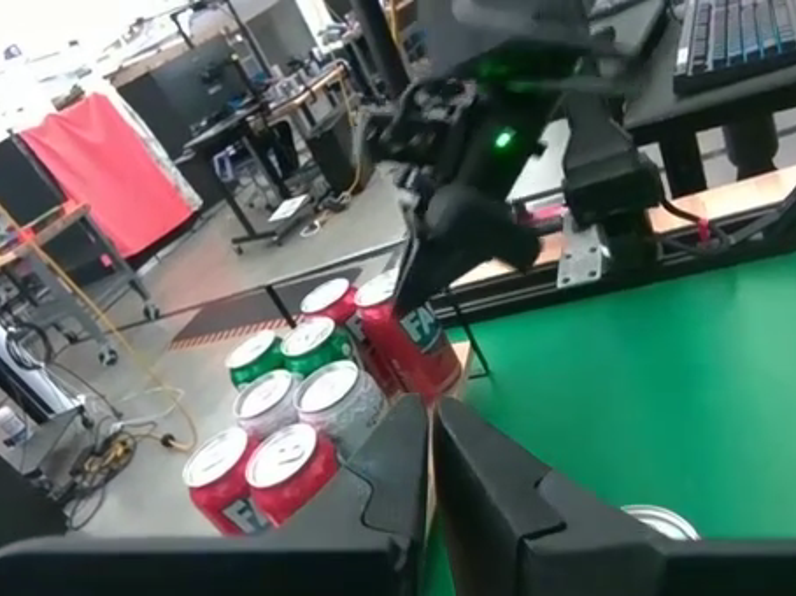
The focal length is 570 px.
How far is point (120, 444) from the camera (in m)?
2.838
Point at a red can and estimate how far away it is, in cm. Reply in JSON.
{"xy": [409, 339], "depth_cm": 52.1}
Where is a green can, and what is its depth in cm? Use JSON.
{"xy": [319, 344], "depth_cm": 48.4}
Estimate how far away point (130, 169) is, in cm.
527.9
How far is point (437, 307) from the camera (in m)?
0.768
